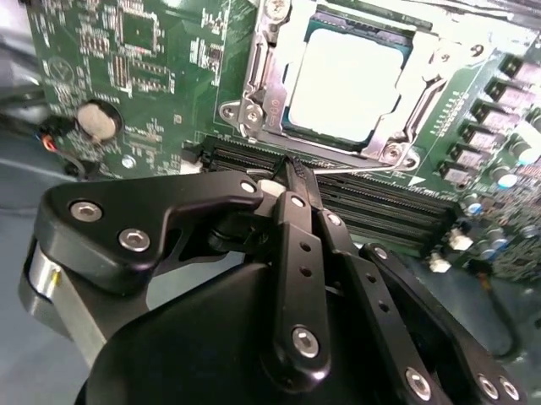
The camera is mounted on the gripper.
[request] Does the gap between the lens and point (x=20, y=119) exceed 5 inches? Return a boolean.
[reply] true
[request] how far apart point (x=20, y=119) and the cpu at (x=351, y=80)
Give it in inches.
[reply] The 3D distance between point (x=20, y=119) and the cpu at (x=351, y=80) comes to 8 inches.
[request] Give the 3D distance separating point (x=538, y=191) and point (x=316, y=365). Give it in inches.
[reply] The distance of point (x=538, y=191) from point (x=316, y=365) is about 7 inches.
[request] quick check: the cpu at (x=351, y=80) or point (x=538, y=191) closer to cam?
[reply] In the comparison between the cpu at (x=351, y=80) and point (x=538, y=191), the closer to the camera is the cpu at (x=351, y=80).
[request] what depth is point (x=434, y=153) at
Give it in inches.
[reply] Along the camera's viewing axis, point (x=434, y=153) is 7 inches out.
